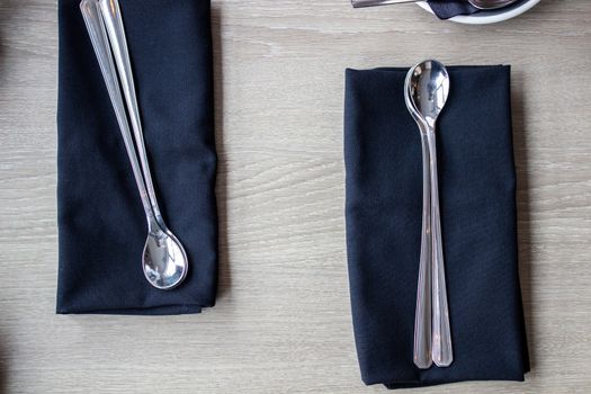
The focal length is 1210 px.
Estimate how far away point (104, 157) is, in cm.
80.0
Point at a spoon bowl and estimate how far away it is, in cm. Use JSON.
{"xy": [427, 91], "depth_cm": 79.8}
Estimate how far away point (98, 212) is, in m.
0.796
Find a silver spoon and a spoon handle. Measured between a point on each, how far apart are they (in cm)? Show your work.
Silver spoon: pixel (431, 242), depth ≈ 79.2 cm
Spoon handle: pixel (438, 269), depth ≈ 78.9 cm
Gap across the image ≈ 1.8 cm
Depth gap = 79.2 − 78.9 = 0.3 cm
Total distance = √(gap across the image² + depth gap²) = √(1.8² + 0.3²) = 1.8 cm
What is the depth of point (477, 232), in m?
0.795
